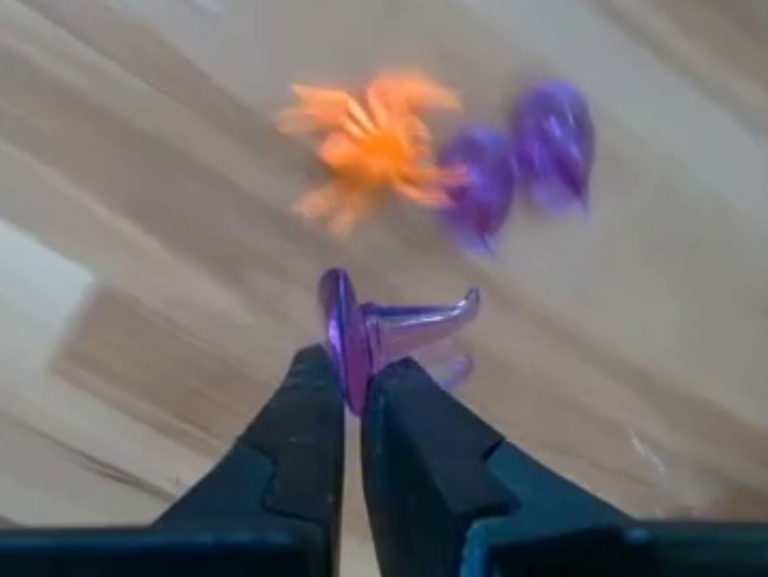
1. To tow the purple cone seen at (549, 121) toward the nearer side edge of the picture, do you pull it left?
no
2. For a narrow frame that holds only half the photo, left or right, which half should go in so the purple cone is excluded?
left
